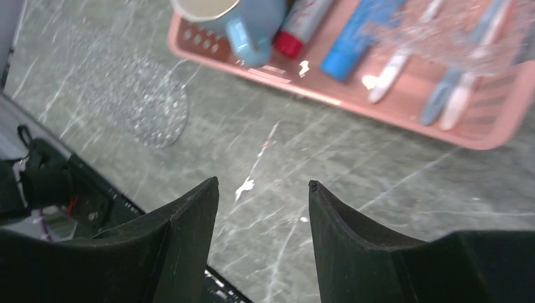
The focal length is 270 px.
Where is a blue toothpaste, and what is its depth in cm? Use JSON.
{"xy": [342, 58], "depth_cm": 26.7}
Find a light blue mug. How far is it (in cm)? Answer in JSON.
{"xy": [246, 20], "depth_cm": 23.1}
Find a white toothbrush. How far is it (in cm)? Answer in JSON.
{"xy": [394, 66], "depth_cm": 26.7}
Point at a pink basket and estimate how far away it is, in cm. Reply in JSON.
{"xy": [485, 127], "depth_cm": 19.3}
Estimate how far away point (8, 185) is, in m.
0.348
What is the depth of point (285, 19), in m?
0.283
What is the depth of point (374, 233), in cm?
7.5
